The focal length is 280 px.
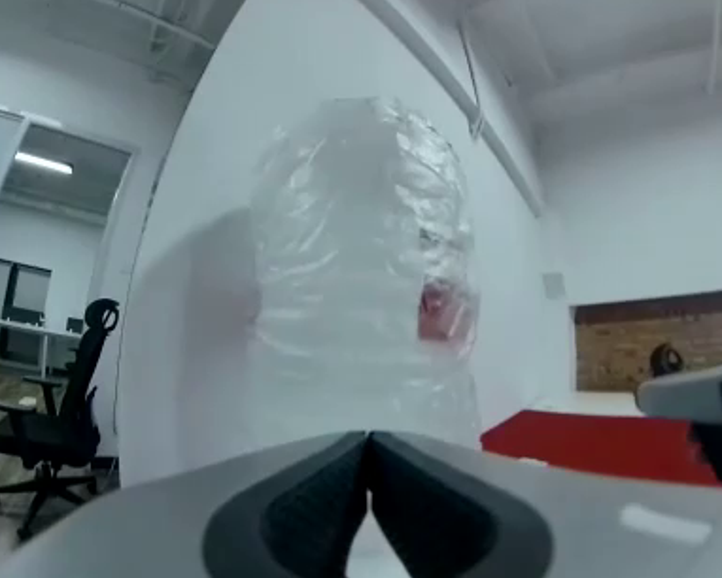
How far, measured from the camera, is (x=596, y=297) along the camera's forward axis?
169.7cm

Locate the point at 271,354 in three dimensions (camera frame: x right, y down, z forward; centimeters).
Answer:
(-7.9, 5.8, 24.1)

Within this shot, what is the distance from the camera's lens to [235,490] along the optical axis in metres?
0.061

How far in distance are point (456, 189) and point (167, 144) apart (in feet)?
7.949

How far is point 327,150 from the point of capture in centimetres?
25.0

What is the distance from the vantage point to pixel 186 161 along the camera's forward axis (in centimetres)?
34.5

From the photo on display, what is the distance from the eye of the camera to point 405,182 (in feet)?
0.806

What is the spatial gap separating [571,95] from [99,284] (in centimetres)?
372.3

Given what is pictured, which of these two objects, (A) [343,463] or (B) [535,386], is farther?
(B) [535,386]

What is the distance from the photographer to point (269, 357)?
0.793ft

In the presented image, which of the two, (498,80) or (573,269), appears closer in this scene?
(498,80)

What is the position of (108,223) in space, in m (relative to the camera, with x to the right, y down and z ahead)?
(-1.705, -0.446, 1.532)

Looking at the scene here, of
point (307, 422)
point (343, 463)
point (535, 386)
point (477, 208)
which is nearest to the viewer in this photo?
point (343, 463)

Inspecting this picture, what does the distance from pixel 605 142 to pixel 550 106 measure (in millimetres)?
538

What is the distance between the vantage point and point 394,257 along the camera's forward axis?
234 mm

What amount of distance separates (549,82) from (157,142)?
9.979ft

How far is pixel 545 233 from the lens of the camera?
1978mm

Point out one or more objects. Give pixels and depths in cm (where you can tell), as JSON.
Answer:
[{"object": "bottle", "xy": [363, 282], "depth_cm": 22.9}, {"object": "office chair", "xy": [53, 414]}]
